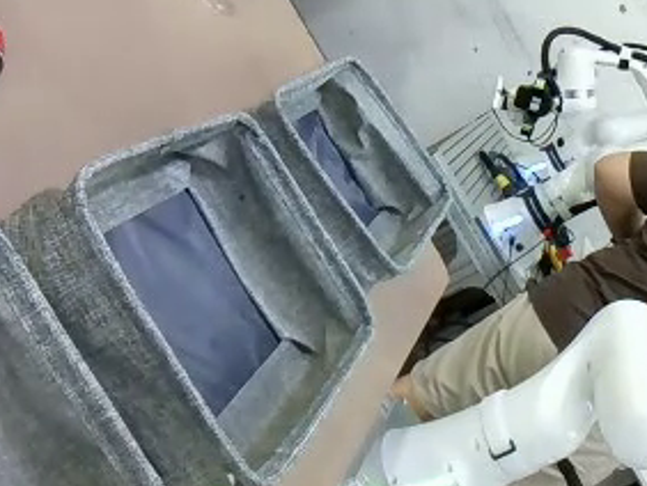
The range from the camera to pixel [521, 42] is 3.462 m.
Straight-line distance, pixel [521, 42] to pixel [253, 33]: 2.711 m.
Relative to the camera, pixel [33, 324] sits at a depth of 0.390 m.
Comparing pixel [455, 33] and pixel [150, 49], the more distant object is pixel [455, 33].
